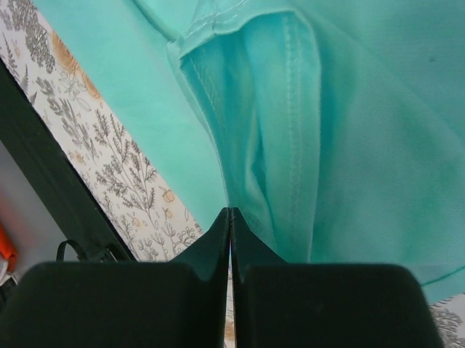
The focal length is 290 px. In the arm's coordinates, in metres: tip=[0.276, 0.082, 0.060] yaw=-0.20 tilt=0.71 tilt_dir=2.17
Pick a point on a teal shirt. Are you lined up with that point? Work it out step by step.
Teal shirt: pixel (290, 109)
Spot straight below the gripper: (246, 200)
Offset right in the picture ≈ 0.016 m
Offset up in the picture ≈ 0.051 m
Picture right, in the arm's axes = (cos(yaw), sin(yaw)) = (cos(-0.20), sin(-0.20)) = (0.980, -0.199)
Picture up, in the arm's axes = (-sin(yaw), cos(yaw)) = (0.199, 0.980)
Move = offset right × picture right + offset up × picture up = 0.016 × (0.980, -0.199) + 0.051 × (0.199, 0.980) = (0.026, 0.047) m
Goal = tip + move = (0.276, 0.082) + (0.026, 0.047) = (0.302, 0.129) m
Length of the move = √(0.026² + 0.047²) = 0.054 m
Lined up (within 0.02 m)? 0.054 ≥ 0.02, so no
